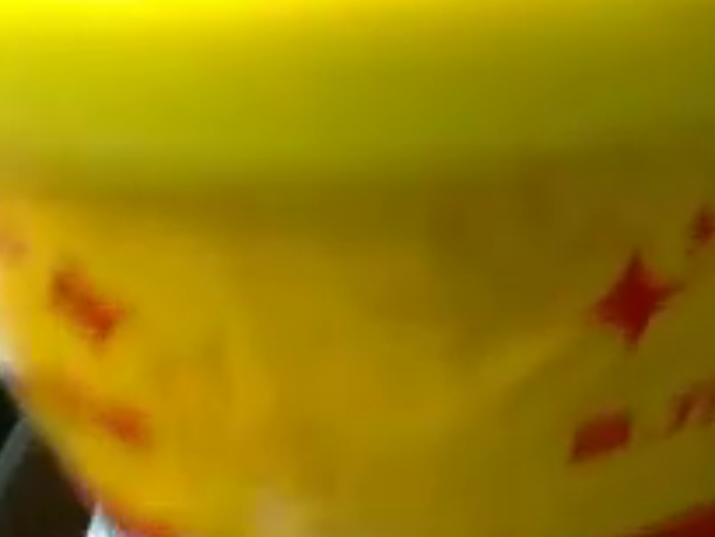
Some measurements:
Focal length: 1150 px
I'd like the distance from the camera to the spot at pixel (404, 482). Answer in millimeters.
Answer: ~52 mm.
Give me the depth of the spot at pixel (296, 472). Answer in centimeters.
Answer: ~5.3 cm.
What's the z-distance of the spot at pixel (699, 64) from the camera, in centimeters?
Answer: ~3.6 cm.
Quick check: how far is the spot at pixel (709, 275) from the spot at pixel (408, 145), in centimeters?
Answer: ~1.5 cm.
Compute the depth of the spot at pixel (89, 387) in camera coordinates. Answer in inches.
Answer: ~2.1 in.
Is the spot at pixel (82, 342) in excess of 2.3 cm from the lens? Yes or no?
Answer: Yes.
